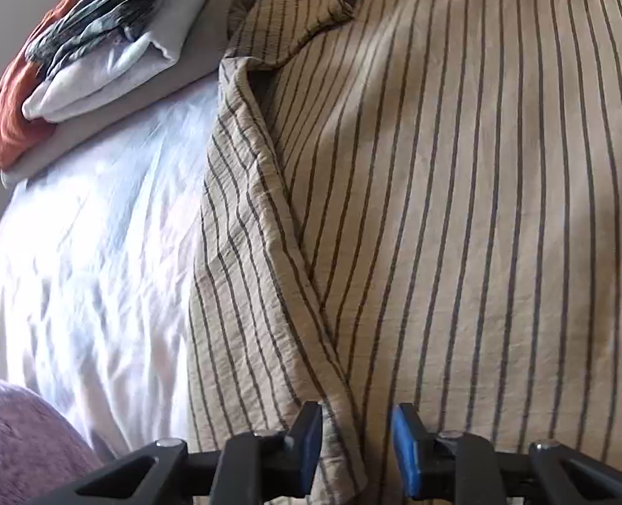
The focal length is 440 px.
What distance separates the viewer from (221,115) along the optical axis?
0.977 ft

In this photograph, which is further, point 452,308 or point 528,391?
point 452,308

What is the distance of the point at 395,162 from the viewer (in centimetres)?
24.0

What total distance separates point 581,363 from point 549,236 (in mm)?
59

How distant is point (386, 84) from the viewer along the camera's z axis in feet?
0.87

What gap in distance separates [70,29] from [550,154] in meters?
0.47

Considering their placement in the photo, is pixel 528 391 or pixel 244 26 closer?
pixel 528 391

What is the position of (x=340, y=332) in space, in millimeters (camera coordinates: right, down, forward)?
(14, 39, 214)

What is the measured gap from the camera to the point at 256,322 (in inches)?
8.82

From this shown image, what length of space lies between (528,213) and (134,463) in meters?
0.18

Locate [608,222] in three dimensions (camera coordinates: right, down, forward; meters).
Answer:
(0.129, -0.017, 0.161)

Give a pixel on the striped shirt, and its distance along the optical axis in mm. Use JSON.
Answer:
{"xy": [515, 176], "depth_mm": 195}

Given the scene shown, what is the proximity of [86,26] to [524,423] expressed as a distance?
0.50 meters

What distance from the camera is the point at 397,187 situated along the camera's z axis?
23.3 centimetres

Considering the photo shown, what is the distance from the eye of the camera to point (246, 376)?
0.720 ft

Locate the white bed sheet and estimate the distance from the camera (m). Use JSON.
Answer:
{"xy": [83, 277], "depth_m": 0.398}

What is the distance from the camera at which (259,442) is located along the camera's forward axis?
90 mm

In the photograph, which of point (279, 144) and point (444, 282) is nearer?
point (444, 282)

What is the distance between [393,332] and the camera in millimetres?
197
